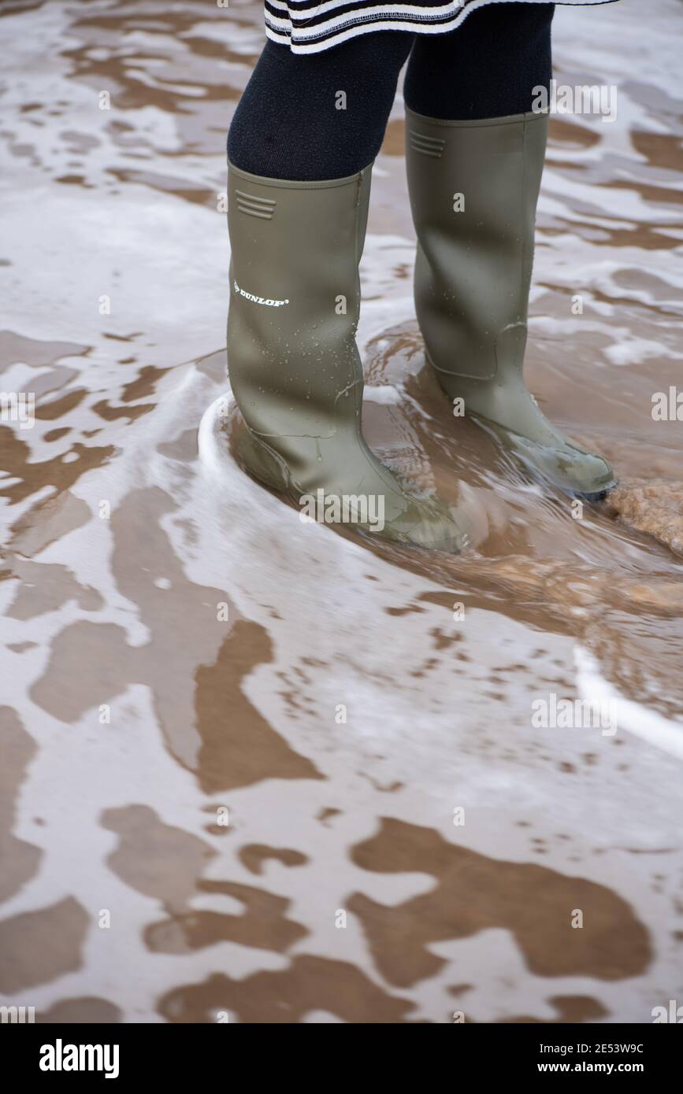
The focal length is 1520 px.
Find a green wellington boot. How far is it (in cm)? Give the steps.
Position in the image: (488, 280)
Edges: (452, 123), (537, 477)
Size in the image = √((537 − 452)² + (477 − 123)²) = 364 px
True size ≈ 35.0 cm
Depth = focal length × true size ÷ size in the image = 1520 × 35.0 ÷ 364 = 146.2 cm
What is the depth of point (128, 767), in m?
1.135
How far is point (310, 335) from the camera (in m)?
1.302
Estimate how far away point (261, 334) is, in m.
1.309
